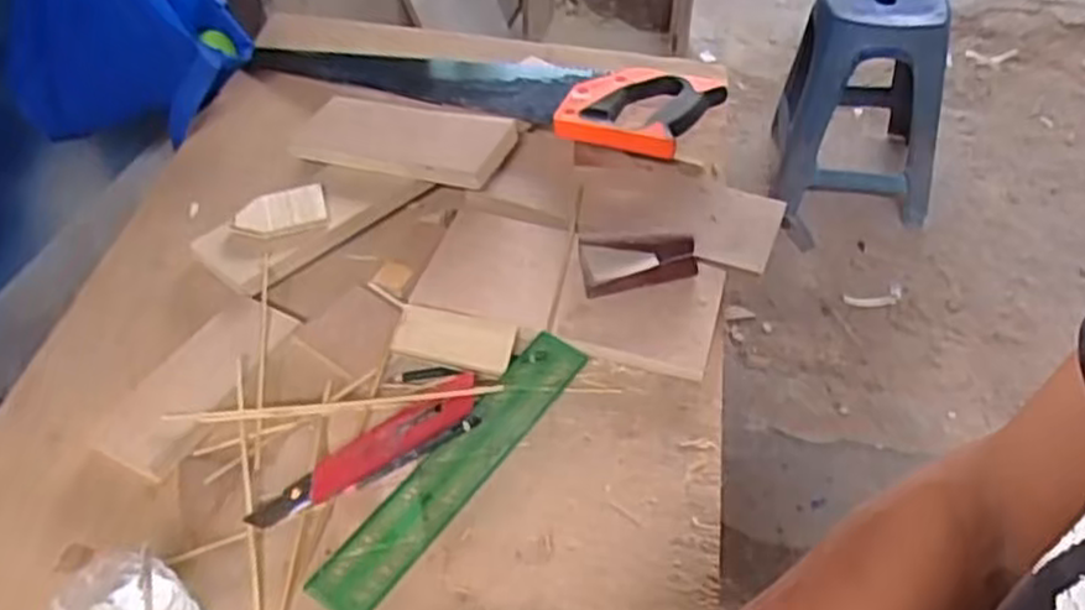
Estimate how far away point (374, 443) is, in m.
0.611
